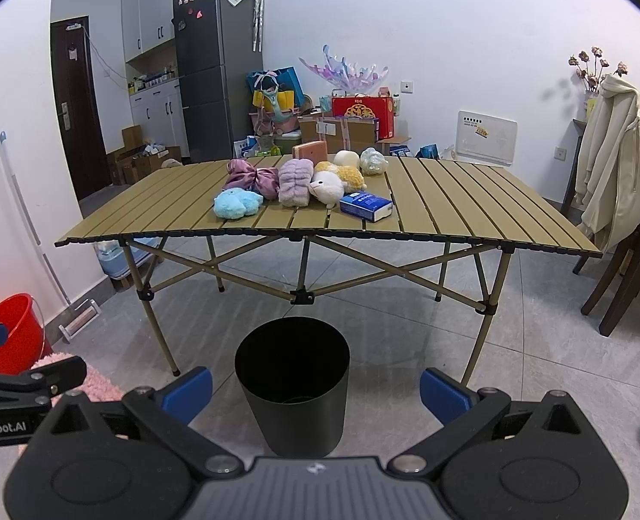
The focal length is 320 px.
From the point at (297, 426), how far is the point at (128, 65)? (Unit: metres) Use a full sentence.
The straight-line distance between the point at (297, 426) and the point at (128, 65) is 4.07m.
The point at (297, 426) vs the point at (567, 166), which is nearer the lens? Use a full sentence.
Depth-wise, of the point at (297, 426) and the point at (567, 166), the nearer is the point at (297, 426).
what is the distance from camera to the point at (238, 245) minus the distance to the point at (445, 162)
(Unit: metres) Use a full sentence.
Measured from the camera, the point at (238, 245) sits behind the point at (445, 162) by 0.64m.
Can you tell how far the point at (353, 83) is from the camera? (Unit: metres) Use a full sentence.
The camera depth at the point at (353, 83) is 2.12m.
Q: distance between the point at (353, 83) and the point at (238, 245)? (Unit: metres) Use a full sentence.
The actual distance between the point at (353, 83) and the point at (238, 245) is close to 1.53m.
Please tell me the depth of the point at (428, 297) as seen from the camera. (Unit: metres) Use a full sentence.
From where the picture was taken, the point at (428, 297) is about 1.13m away.
